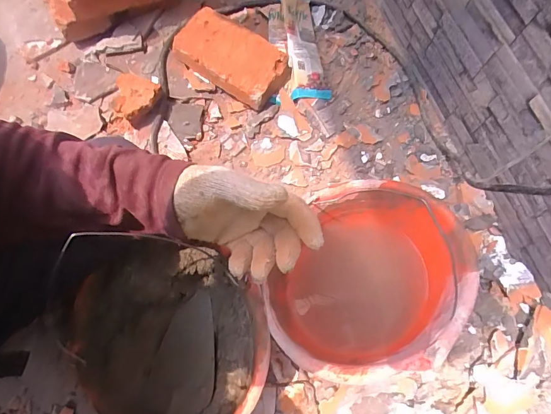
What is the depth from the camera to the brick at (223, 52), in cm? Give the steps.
Edges: (185, 24), (281, 88)
Real span across the line of sight ≈ 21.5 cm
Apparent span = sqrt((281 - 185)^2 + (88 - 24)^2) = 115 px
Focal length ≈ 380 px
Depth = focal length * real span / apparent span = 380 * 21.5 / 115 = 71.0 cm
